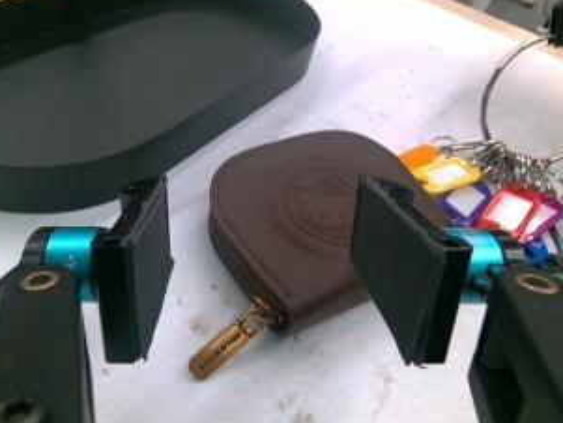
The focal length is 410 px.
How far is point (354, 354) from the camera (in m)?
0.17
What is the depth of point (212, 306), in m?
0.17
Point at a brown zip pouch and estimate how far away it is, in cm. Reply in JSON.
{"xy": [285, 186], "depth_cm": 18.7}
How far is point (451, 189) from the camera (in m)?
0.24
